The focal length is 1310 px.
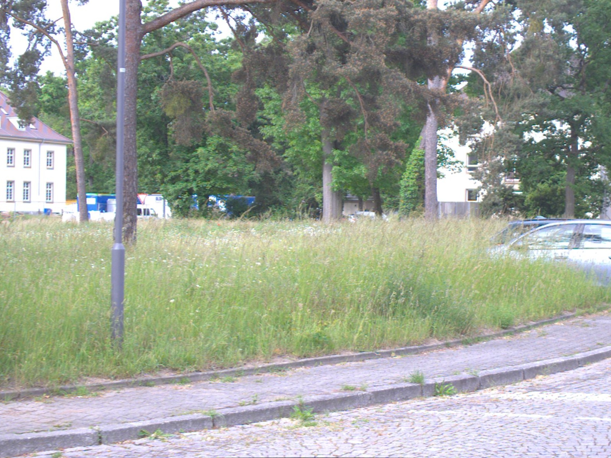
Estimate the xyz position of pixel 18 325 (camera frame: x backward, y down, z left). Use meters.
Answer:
(-10.66, 0.78, 2.34)

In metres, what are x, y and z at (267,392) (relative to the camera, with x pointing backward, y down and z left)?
(-11.06, 1.37, 0.32)

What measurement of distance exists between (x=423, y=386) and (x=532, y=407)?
97 centimetres

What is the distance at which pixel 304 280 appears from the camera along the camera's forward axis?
15.2 metres

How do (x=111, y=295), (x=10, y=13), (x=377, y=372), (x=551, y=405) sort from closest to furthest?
(x=551, y=405)
(x=377, y=372)
(x=111, y=295)
(x=10, y=13)

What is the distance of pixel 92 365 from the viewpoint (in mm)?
10783

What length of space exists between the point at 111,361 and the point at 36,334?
2.16 feet

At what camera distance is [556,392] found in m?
12.0

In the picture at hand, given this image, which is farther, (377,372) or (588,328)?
(588,328)

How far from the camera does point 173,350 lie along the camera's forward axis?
11411 millimetres

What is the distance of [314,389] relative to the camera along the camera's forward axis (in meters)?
11.2

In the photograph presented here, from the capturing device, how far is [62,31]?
7796 cm

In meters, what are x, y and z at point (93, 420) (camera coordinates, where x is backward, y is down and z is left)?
(-9.50, 1.38, 1.54)

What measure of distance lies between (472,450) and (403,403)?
236 cm

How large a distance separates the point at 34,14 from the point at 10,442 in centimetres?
7000

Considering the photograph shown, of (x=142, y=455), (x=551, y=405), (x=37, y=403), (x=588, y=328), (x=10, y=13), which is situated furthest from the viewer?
(x=10, y=13)

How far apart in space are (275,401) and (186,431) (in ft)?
4.76

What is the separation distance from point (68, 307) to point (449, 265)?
17.6 ft

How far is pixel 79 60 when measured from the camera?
75.8 m

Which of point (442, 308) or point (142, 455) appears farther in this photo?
point (442, 308)

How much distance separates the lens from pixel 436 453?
8.65 m

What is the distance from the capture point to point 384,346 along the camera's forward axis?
13358 mm

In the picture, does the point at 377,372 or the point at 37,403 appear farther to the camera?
the point at 377,372
